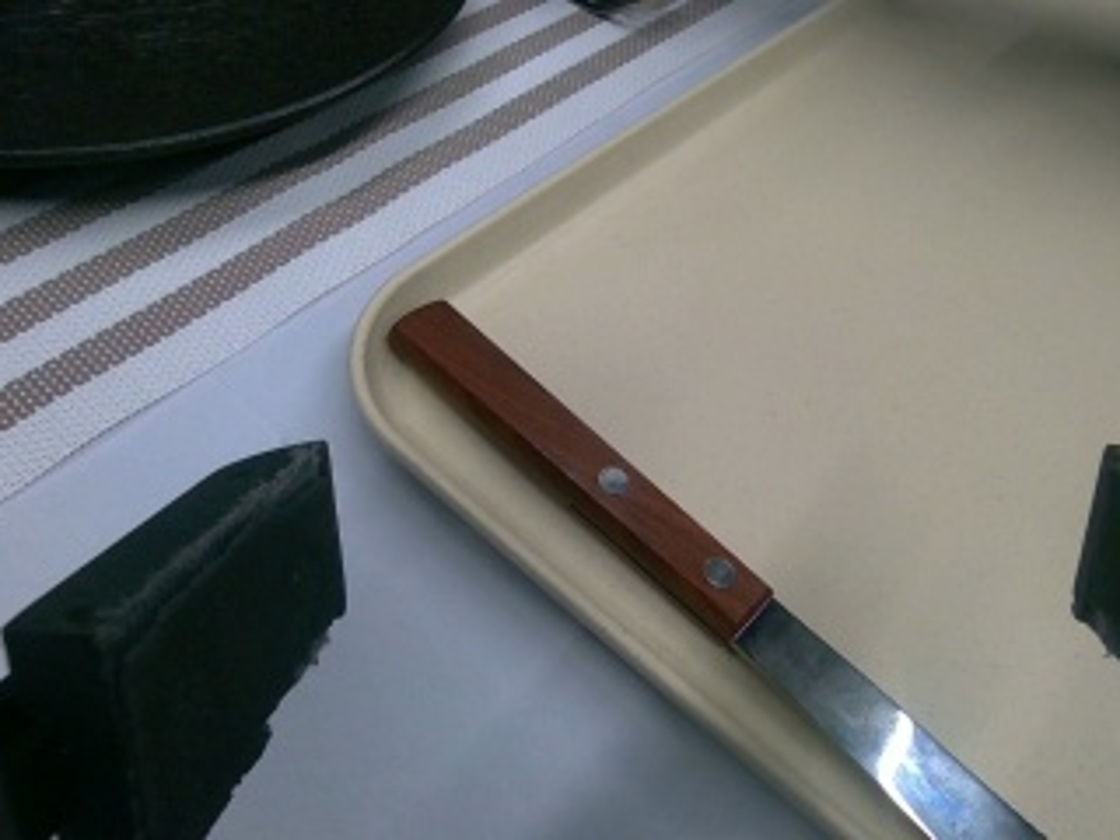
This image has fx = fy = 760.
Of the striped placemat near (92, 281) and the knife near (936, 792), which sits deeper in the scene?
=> striped placemat
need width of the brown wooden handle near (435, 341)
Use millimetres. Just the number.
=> 12
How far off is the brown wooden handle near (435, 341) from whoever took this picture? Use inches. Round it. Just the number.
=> 7
